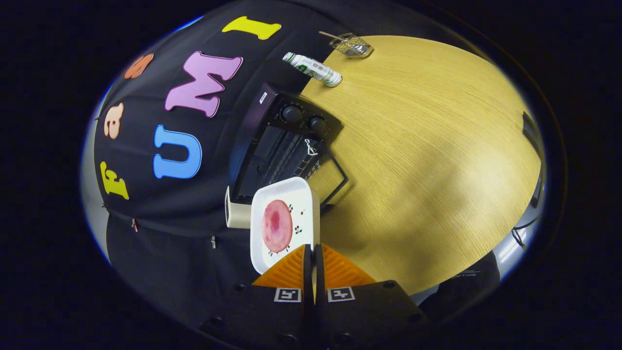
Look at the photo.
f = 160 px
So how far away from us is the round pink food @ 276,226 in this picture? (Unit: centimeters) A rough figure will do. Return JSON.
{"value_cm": 21}

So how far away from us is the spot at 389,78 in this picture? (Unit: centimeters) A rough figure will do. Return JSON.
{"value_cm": 27}

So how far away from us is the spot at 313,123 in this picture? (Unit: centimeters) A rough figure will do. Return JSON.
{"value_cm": 32}

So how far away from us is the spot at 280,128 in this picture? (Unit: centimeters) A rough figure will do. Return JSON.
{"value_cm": 31}

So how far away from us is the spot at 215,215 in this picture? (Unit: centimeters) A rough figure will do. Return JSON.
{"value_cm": 89}

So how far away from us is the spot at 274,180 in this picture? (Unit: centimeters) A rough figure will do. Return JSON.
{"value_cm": 44}

